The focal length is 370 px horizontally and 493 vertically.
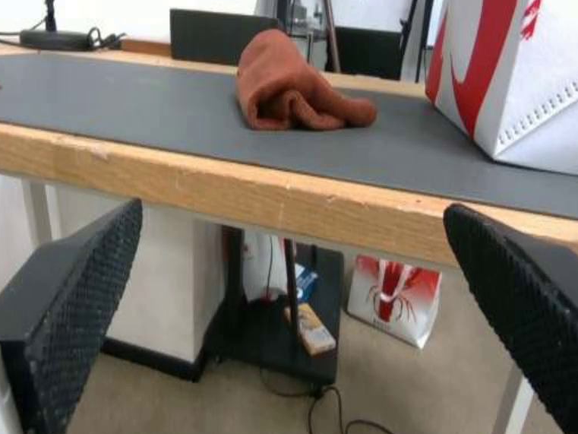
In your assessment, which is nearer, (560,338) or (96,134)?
(560,338)

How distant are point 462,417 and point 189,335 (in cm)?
81.5

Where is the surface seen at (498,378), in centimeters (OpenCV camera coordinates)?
(68.1, 39.3, 127.9)

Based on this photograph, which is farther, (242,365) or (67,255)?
(242,365)

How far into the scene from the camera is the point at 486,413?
116.0 centimetres

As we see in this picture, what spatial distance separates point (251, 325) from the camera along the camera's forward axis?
1210 mm

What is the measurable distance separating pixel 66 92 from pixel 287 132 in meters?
0.255

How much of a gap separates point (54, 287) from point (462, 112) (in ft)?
1.323

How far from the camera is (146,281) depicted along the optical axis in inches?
39.69

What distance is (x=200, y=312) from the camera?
1.076 meters

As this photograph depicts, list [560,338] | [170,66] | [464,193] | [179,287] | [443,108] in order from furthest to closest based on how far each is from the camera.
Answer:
[179,287]
[170,66]
[443,108]
[464,193]
[560,338]

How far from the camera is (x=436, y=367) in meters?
1.283

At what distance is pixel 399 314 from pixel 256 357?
567mm

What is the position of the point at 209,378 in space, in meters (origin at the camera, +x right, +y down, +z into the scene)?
(-0.246, 0.371, 1.132)

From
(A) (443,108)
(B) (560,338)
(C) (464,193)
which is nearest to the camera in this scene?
(B) (560,338)

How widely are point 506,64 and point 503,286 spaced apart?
0.262 m

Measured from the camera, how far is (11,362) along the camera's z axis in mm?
66

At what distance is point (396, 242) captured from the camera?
23.6 cm

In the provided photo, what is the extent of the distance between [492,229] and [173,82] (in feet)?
1.587

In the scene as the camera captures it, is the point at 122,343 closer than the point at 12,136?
No

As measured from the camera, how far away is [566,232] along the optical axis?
21.8 cm

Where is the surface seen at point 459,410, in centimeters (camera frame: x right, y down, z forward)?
(50.2, 43.1, 115.8)

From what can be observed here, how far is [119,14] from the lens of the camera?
98.7cm
